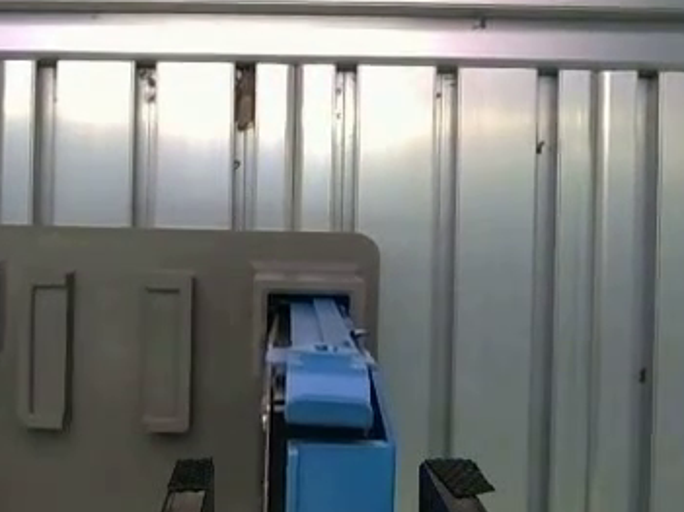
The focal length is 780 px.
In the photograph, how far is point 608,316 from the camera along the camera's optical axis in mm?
314

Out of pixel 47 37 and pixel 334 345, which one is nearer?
pixel 334 345

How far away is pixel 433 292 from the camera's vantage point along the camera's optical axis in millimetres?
309

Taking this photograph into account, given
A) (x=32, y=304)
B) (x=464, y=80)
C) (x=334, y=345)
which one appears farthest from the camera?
(x=464, y=80)

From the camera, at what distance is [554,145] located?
31.0cm

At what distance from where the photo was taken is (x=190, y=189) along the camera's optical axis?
0.298 meters

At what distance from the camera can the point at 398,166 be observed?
304 mm

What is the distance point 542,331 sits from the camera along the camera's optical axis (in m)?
0.313

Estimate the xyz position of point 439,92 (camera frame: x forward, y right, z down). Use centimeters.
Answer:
(30.7, 3.8, -6.5)

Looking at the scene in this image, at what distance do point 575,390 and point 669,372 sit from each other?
37mm

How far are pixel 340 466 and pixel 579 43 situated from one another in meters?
0.219

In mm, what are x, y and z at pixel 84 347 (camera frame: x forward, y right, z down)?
(291, -98, 35)

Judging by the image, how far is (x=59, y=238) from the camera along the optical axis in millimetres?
288

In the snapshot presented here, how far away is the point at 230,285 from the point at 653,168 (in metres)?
0.171

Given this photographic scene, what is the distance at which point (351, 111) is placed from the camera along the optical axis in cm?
30.5

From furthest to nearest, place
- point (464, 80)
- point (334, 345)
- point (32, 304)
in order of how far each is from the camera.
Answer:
1. point (464, 80)
2. point (32, 304)
3. point (334, 345)

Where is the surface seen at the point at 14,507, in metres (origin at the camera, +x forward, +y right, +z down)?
(0.295, -0.126, 0.097)

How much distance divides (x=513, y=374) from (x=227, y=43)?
0.171 meters

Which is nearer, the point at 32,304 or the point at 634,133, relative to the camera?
the point at 32,304

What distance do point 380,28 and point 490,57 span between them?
0.145ft

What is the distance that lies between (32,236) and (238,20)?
0.381 ft

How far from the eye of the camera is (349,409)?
0.473ft
